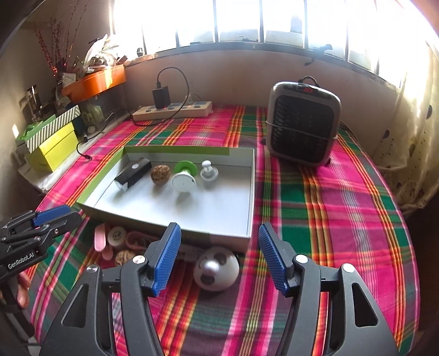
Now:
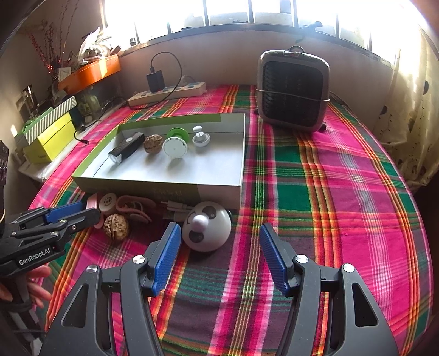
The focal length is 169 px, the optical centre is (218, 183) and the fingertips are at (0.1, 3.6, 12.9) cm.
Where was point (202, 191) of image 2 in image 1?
[214, 239]
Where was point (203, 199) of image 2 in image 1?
[214, 244]
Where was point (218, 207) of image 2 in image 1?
[228, 254]
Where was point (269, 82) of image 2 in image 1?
[280, 116]
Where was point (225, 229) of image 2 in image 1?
[234, 273]
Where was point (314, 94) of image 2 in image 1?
[323, 132]
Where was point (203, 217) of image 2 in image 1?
[215, 264]
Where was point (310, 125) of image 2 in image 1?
[317, 161]
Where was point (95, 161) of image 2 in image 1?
[100, 185]
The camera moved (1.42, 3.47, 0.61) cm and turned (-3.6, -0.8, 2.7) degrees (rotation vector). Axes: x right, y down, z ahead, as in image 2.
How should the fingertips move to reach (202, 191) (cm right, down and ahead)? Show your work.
In image 1: (214, 239)
Lens distortion: small
With the camera's turn undone = (214, 239) rotated by (3.6, 0.8, -2.7) degrees = (219, 228)
Shift in y = 228 - 191 = 37 px
Pixels from centre = 228 - 183 = 45 px
Depth = (focal length · move down - pixels from centre · move ahead) / shift = (169 · 3.47 - 45 · 0.61) / 37 = (586.43 - 27.45) / 37 = 558.98 / 37 = 15.1 cm
Right of the camera = (x - centre x) · depth / focal length = (202 - 218) · 15.1 / 169 = -1.4 cm
Down from the camera = (y - centre y) · depth / focal length = (191 - 183) · 15.1 / 169 = 0.7 cm
Offset = (right, down, depth) - fingertips = (-1.4, 0.7, 15.1) - (0.1, 3.6, 12.9) = (-1.5, -2.9, 2.2) cm
Would the fingertips close on that exact spot? no
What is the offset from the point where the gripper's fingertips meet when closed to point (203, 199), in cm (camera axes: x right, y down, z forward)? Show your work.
In image 1: (214, 244)
Lens distortion: too large to triangulate
Depth ≈ 15.3 cm
Right of the camera = (x - centre x) · depth / focal length = (203 - 218) · 15.3 / 169 = -1.4 cm
Down from the camera = (y - centre y) · depth / focal length = (199 - 183) · 15.3 / 169 = 1.4 cm
Offset = (right, down, depth) - fingertips = (-1.4, 1.4, 15.3) - (0.1, 3.6, 12.9) = (-1.5, -2.2, 2.4) cm
Would the fingertips close on that exact spot? no
